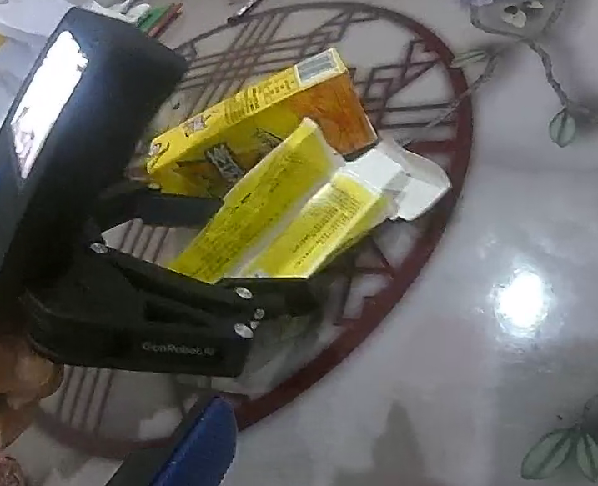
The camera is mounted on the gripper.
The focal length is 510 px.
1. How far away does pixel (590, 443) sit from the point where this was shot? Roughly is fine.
170 mm, roughly.
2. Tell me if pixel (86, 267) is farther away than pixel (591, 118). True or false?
false
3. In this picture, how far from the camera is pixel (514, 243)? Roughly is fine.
Close to 237 mm.
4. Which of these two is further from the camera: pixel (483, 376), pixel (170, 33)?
It's pixel (170, 33).
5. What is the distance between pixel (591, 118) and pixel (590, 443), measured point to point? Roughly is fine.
Just about 190 mm.
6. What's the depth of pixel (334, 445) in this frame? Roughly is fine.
I'd estimate 219 mm.
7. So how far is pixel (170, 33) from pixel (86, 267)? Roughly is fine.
They're about 483 mm apart.
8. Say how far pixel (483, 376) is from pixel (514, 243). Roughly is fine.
~71 mm
